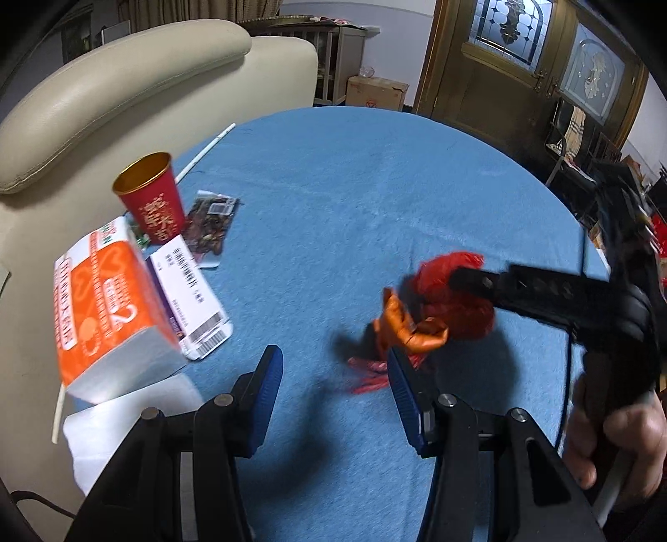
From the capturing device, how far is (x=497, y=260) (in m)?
0.26

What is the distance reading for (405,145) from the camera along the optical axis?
1.262 ft

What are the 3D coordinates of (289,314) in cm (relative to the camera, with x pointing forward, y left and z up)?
(20.4, 3.4, -2.3)

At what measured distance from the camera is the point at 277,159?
328 mm

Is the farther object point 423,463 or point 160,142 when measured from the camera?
point 160,142

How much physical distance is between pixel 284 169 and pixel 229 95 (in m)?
0.26

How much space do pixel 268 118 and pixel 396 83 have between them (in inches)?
76.81

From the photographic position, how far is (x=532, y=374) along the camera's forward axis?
18.4 cm

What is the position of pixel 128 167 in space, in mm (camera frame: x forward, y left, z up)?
(181, 213, 124)

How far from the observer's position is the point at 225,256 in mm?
230

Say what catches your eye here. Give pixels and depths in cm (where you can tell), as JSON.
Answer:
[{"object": "white box", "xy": [190, 296], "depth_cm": 18.3}, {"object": "orange wrapper", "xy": [407, 329], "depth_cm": 13.3}, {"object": "snack packet", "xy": [211, 229], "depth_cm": 23.5}, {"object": "orange carton", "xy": [109, 308]}, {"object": "cream sofa", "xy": [125, 83]}, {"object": "red cup", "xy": [152, 200], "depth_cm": 18.4}]

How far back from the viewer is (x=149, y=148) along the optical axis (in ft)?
0.89

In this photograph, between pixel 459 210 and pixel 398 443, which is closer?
pixel 398 443

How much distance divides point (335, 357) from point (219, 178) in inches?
10.86

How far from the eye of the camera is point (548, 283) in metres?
0.09

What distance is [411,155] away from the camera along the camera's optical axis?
0.37 m

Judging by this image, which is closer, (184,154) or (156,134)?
(156,134)

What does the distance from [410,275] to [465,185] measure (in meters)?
0.22
